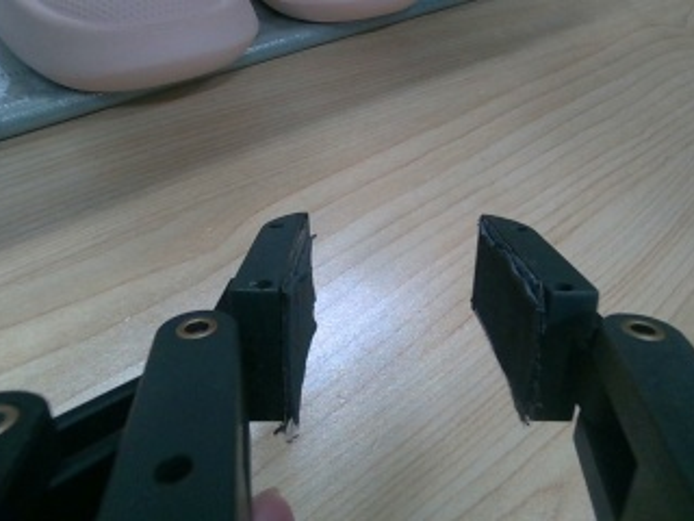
> Is the light wooden counter @ column 608, row 142 in excess of 10 centimetres from the lens?
A) Yes
B) No
A
> Tell me if the spot at pixel column 204, row 361 is beyond 5 centimetres from the camera.
A) No
B) Yes
B
> How far is the spot at pixel column 426, row 24 from where the picture was taken?
A) 25.5 centimetres
B) 36.7 centimetres
A
> How far does the spot at pixel column 341, row 179 lie from the point of view of this shot?
A) 18.5 centimetres
B) 12.6 centimetres
C) 5.9 centimetres
D) 8.6 centimetres
A
> What's the camera's distance to the spot at pixel column 11, row 111?
A) 35.6 centimetres
B) 16.5 centimetres
C) 7.7 centimetres
D) 76.6 centimetres
B
